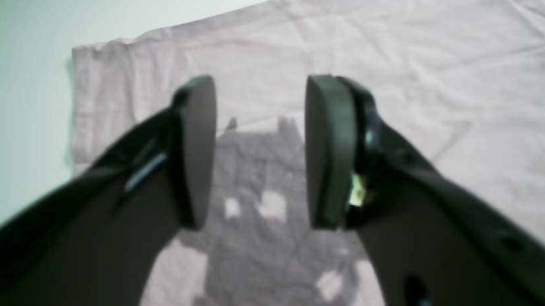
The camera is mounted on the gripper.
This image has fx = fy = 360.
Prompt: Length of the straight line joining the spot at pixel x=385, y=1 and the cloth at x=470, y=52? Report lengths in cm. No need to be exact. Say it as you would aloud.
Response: eight centimetres

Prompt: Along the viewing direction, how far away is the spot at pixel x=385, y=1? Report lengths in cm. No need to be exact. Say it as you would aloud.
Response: twenty-eight centimetres

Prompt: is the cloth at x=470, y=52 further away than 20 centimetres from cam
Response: yes

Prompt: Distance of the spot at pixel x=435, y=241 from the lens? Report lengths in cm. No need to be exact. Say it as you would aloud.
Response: seven centimetres

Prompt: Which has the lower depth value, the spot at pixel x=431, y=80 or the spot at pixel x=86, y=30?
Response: the spot at pixel x=431, y=80

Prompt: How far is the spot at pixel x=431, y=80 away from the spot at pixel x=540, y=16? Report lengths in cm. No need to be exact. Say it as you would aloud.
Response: nine centimetres

